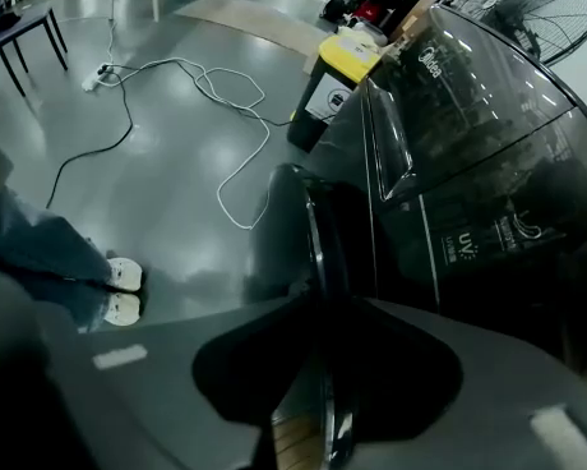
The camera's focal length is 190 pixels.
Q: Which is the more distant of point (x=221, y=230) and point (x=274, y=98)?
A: Point (x=274, y=98), it's more distant.
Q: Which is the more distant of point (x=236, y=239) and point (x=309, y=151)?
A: Point (x=309, y=151), it's more distant.
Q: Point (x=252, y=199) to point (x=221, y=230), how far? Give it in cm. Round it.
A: My estimate is 19 cm.
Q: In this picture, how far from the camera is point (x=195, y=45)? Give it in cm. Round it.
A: Looks like 90 cm.
